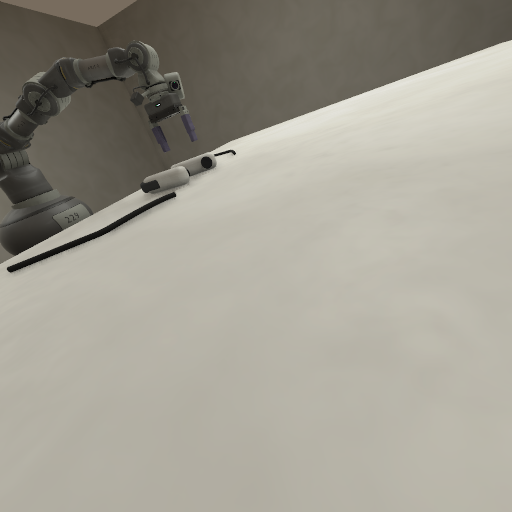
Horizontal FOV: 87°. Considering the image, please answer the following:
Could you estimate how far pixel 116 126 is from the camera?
460.5 cm

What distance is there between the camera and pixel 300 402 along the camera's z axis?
0.10 m

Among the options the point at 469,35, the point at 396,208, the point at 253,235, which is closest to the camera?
the point at 396,208

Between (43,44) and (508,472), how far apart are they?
5477mm

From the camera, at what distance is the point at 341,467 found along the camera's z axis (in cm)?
8.2

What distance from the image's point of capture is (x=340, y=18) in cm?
383.3

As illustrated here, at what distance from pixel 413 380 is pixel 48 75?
1057mm

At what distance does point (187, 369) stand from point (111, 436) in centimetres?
4.1

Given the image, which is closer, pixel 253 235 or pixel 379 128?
pixel 253 235

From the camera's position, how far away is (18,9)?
341.7 cm

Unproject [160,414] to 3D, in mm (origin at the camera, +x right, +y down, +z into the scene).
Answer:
(-43, 71, 120)

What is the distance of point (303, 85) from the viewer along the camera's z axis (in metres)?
4.34

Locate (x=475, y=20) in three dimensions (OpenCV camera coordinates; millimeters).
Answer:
(2893, -3104, 3547)

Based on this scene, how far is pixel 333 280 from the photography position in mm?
162

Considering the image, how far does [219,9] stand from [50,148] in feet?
10.55

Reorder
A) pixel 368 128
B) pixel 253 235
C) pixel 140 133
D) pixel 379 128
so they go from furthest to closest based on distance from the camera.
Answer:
pixel 140 133
pixel 368 128
pixel 379 128
pixel 253 235

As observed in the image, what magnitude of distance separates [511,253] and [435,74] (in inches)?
57.69

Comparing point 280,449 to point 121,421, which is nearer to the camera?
point 280,449

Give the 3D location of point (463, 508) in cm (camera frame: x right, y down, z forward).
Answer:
(5.1, 6.3, 6.7)

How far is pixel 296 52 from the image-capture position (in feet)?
13.60

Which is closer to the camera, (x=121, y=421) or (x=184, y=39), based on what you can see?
(x=121, y=421)

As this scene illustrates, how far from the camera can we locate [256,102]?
462.4 cm

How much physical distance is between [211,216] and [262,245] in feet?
0.54
